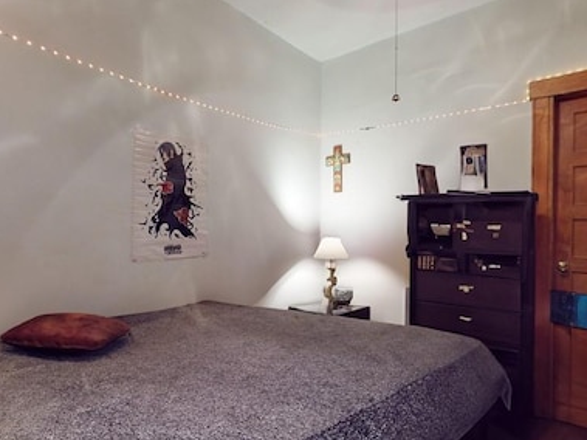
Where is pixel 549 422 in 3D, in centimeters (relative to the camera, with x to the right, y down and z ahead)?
(160, 127, 267)

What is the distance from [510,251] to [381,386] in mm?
1635

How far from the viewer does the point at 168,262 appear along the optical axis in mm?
2698

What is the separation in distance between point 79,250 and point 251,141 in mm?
1538

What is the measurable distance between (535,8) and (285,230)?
2.36 metres

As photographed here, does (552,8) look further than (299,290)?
No

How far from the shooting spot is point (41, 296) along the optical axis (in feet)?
6.86

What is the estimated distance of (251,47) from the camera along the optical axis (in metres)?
3.33

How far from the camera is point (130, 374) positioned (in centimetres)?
144

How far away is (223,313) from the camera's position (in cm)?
248

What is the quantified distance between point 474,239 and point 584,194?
71 cm

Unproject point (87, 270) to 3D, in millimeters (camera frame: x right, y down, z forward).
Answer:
(-1108, 271, 2281)

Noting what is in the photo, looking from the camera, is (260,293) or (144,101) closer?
(144,101)

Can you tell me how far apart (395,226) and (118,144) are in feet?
7.13

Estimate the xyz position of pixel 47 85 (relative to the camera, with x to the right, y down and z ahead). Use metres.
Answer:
(-1.23, -0.67, 2.12)

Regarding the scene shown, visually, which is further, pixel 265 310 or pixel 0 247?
pixel 265 310

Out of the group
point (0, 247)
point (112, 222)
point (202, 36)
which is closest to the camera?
point (0, 247)

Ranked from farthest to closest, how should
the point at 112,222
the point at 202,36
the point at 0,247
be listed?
the point at 202,36
the point at 112,222
the point at 0,247

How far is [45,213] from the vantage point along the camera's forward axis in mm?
2112

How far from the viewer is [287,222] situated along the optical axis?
363 cm

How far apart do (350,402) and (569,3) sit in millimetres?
2853

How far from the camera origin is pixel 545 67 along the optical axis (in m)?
2.78

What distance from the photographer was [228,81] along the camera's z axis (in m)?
3.13
